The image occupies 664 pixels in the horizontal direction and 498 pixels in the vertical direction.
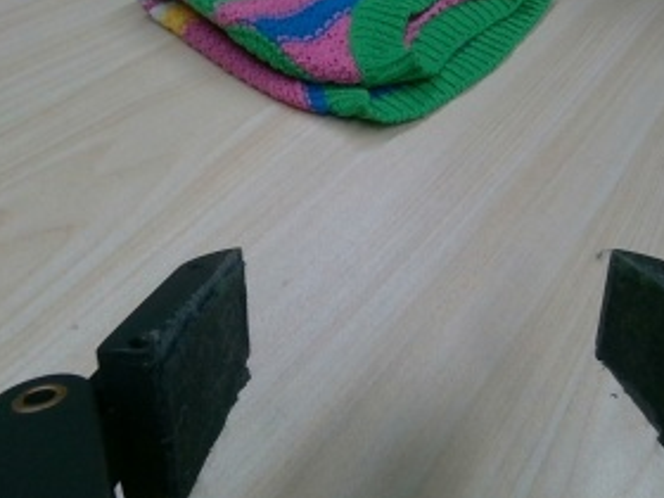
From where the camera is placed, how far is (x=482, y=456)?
129 millimetres

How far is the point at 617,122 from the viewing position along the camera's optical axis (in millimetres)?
200

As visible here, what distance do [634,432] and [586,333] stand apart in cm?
3.0

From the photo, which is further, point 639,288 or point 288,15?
point 288,15

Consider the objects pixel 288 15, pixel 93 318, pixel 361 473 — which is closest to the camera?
pixel 361 473

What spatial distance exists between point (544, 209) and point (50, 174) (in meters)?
0.171

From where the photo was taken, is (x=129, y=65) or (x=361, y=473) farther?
(x=129, y=65)

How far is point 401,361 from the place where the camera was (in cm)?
14.4

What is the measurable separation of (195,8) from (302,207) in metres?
0.097

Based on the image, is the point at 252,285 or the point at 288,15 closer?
the point at 252,285

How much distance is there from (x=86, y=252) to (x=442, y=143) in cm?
12.8

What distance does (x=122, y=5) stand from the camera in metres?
0.240

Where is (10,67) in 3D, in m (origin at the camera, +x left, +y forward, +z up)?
(0.127, 0.214, 0.072)

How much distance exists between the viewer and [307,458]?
130mm

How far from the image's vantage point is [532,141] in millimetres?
194

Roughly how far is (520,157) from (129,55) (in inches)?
6.47

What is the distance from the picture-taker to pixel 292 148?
0.626 feet

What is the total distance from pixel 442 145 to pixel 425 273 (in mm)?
58

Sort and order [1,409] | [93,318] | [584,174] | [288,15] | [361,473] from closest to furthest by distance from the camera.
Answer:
[1,409], [361,473], [93,318], [584,174], [288,15]

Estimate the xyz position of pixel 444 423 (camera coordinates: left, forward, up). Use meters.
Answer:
(-0.030, 0.134, -0.046)

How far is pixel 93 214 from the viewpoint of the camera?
17.3 cm

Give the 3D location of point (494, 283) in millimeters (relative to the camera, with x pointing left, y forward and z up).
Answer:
(-51, 158, -11)

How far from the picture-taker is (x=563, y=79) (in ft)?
0.708
